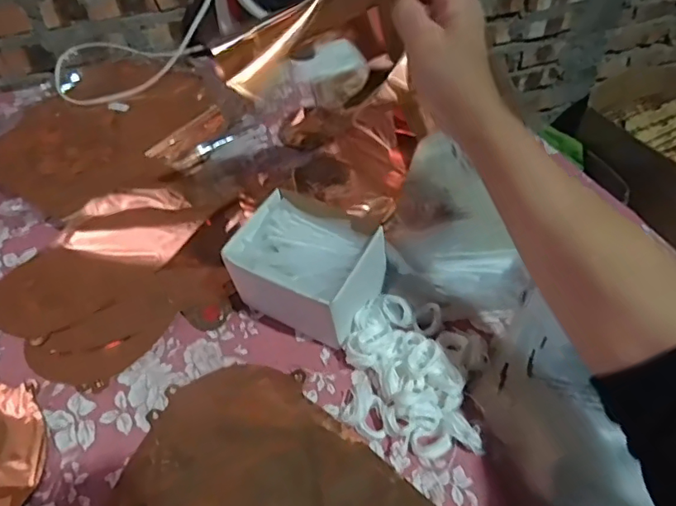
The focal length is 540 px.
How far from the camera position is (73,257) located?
568 millimetres

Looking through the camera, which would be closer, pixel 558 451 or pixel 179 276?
pixel 558 451

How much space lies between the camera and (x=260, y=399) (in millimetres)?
451

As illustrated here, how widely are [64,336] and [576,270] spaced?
0.45 metres

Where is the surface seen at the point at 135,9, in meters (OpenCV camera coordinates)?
(-0.341, -0.411, 0.908)

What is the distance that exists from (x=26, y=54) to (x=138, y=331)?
649mm

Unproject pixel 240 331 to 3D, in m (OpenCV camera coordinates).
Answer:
(-0.091, 0.073, 0.508)

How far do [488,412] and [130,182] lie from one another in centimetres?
47.0

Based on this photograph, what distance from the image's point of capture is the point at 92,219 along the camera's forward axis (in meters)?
0.60

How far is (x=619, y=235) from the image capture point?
317 millimetres

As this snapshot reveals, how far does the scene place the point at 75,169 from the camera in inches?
26.22

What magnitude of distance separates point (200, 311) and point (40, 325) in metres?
0.15

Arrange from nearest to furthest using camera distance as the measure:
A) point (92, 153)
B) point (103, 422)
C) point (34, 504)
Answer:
point (34, 504) < point (103, 422) < point (92, 153)

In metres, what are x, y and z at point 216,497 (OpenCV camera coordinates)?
(-0.088, 0.177, 0.398)

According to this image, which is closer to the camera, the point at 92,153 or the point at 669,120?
the point at 92,153

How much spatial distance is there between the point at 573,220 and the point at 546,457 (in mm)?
193

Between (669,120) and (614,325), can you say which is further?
(669,120)

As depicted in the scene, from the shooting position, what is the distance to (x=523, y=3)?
1.16 m

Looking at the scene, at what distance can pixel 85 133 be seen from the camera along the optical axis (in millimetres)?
699

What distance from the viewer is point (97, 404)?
0.46m

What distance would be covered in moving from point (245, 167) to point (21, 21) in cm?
50.0

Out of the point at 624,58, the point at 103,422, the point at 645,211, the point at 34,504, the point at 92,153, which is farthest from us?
the point at 624,58

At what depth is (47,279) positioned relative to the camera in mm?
555
